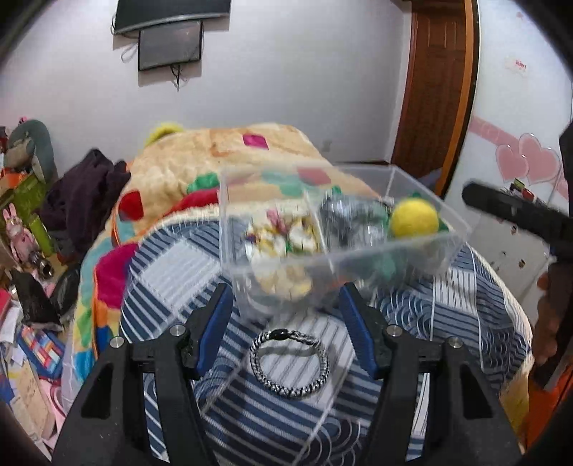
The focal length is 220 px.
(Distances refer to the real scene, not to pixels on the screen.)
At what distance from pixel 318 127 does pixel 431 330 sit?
1752 mm

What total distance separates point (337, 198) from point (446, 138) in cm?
198.5

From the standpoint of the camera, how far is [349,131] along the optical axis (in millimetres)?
1789

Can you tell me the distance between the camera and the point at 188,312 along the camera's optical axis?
0.548ft

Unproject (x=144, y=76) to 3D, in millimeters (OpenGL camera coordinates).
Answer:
(-854, 931, -858)

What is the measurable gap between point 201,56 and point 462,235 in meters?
1.499

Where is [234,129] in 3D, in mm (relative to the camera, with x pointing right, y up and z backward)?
(-193, 372, -725)

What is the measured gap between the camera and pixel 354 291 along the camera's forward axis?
10.2cm

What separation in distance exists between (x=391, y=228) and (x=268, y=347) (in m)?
0.146

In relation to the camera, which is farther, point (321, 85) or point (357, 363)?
point (321, 85)

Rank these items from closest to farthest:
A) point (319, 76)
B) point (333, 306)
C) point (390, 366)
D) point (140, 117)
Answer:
point (390, 366) < point (333, 306) < point (140, 117) < point (319, 76)

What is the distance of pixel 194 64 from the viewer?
968 mm

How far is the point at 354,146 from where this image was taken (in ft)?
6.291

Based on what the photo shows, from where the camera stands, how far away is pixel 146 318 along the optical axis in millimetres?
156

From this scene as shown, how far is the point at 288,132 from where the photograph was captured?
80.1 cm

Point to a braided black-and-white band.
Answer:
(289, 362)

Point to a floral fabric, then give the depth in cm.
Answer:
(283, 237), 18.8 cm

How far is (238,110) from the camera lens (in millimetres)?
1300

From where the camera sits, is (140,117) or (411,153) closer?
(140,117)
